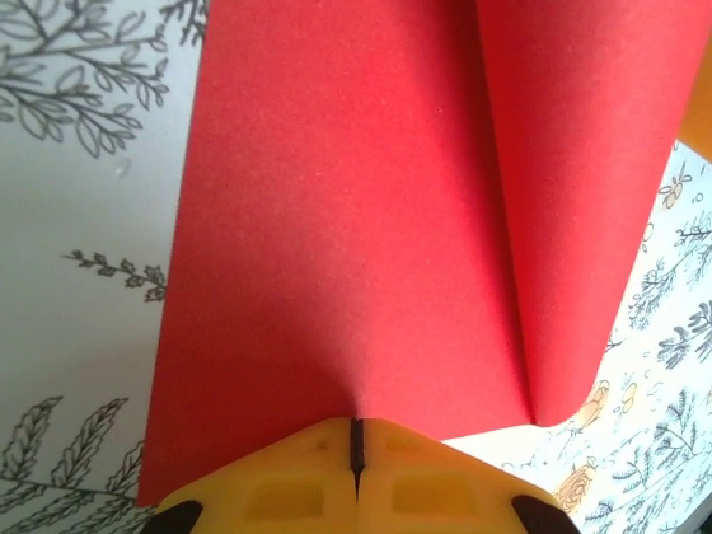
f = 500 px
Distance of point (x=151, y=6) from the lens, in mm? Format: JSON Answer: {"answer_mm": 54}
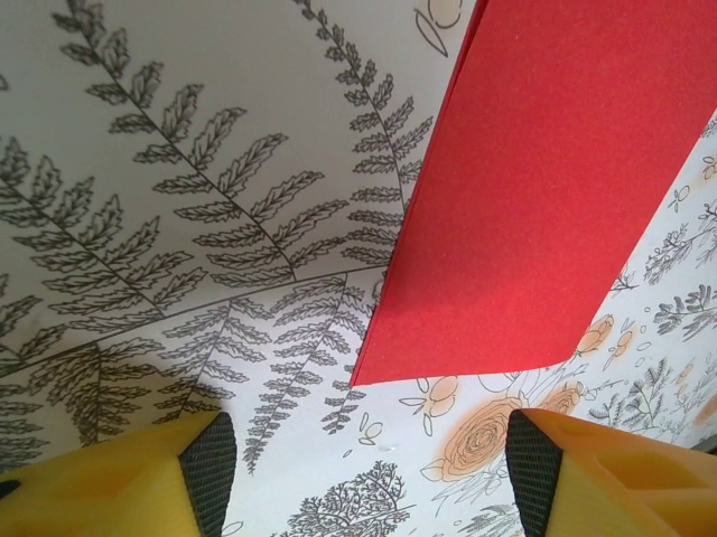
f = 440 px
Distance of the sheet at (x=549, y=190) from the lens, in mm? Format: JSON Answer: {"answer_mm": 111}
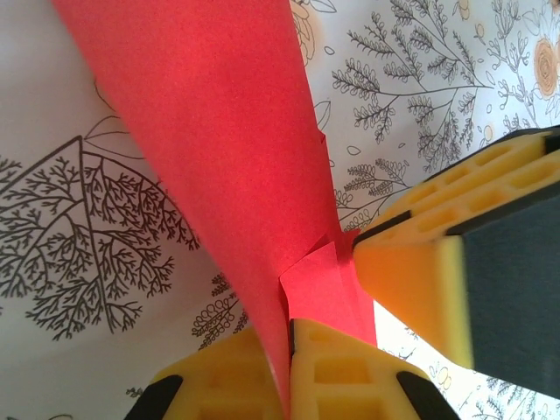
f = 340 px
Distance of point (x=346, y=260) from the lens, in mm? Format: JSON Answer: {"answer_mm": 125}
